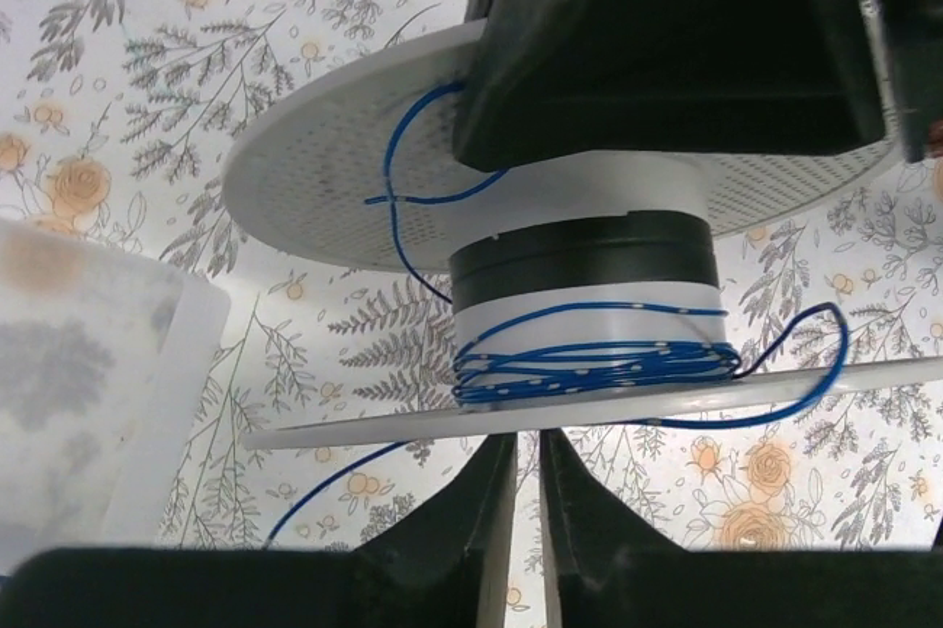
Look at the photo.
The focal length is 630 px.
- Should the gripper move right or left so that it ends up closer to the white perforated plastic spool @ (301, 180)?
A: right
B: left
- B
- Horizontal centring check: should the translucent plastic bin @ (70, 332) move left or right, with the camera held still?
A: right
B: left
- A
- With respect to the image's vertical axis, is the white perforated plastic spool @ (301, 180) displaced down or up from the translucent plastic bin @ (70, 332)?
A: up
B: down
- A
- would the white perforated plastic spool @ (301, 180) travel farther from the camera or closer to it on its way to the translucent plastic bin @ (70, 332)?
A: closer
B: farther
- B
